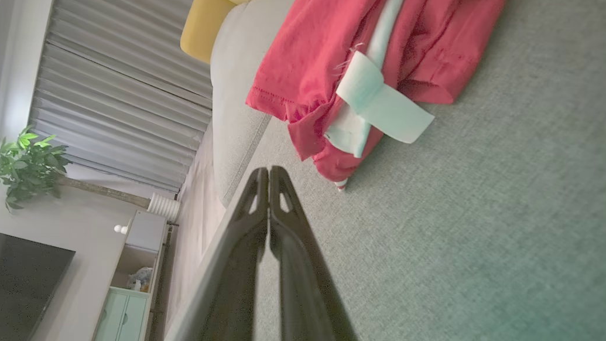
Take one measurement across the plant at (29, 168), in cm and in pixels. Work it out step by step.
Actual size ≈ 67.6 cm
Edge pixels: (19, 134), (38, 196)
Size in the image = √((38 − 19)² + (196 − 134)²) = 65 px
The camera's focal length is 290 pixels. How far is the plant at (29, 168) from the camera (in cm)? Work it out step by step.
Depth = focal length × actual size ÷ size in the image = 290 × 67.6 ÷ 65 = 301.6 cm
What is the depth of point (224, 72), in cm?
115.9
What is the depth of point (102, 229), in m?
3.104
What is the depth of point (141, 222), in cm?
295.1
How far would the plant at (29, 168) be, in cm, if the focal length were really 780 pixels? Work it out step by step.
Depth = focal length × actual size ÷ size in the image = 780 × 67.6 ÷ 65 = 811.2 cm
